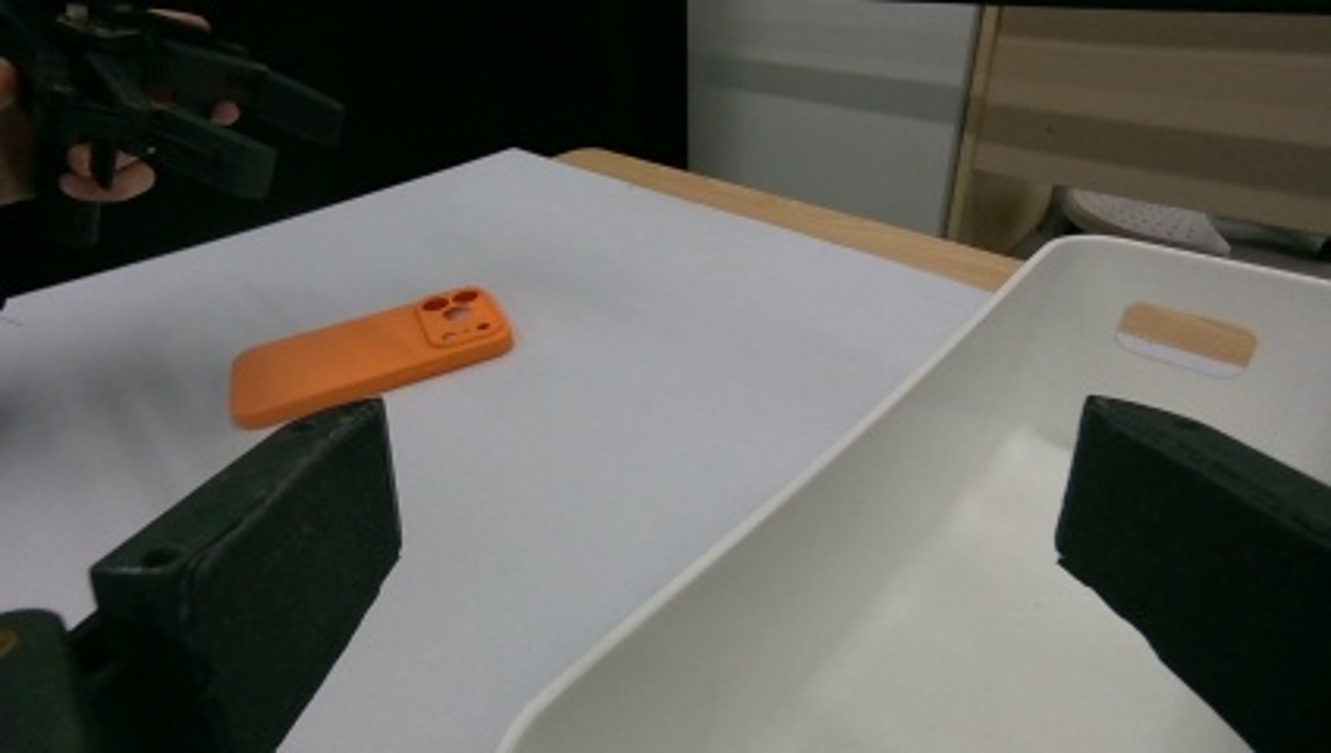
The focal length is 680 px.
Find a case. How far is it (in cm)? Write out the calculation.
Location: (368, 359)
Edges: (229, 396), (506, 315)
Apparent span = √((506 − 229)² + (396 − 315)²) = 289 px
Real span ≈ 15.1 cm
Depth = focal length × real span ÷ apparent span = 680 × 15.1 ÷ 289 = 35.5 cm
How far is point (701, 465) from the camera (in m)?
0.305
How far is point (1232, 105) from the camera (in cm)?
109.5
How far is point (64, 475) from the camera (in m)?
0.328
